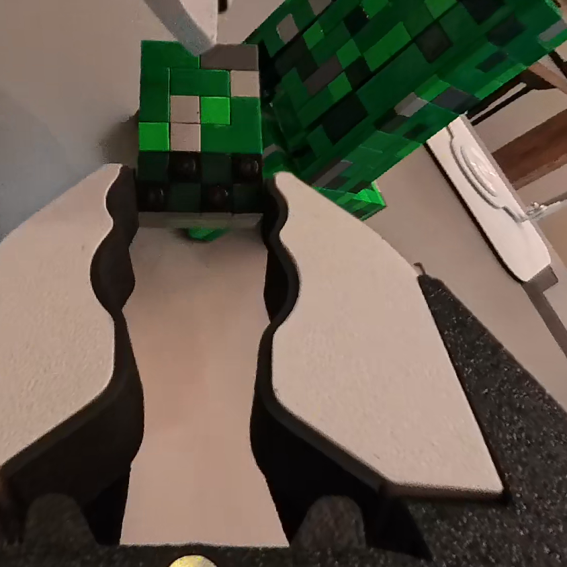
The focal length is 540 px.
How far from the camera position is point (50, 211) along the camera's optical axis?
10.1 cm

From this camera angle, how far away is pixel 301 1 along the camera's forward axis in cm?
19.5

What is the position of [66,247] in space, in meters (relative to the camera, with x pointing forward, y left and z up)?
(0.093, 0.040, 0.007)

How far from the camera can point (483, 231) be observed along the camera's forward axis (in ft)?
1.715

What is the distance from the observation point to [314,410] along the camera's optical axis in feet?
0.243

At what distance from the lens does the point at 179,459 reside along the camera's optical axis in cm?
17.6

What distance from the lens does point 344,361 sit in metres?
0.081

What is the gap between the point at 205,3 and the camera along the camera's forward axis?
11.8 cm

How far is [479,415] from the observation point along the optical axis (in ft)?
0.254

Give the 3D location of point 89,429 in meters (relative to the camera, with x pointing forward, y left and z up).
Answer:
(0.068, 0.025, -0.018)

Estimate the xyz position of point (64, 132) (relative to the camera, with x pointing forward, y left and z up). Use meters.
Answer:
(0.195, 0.086, 0.059)

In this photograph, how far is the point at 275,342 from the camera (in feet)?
0.270
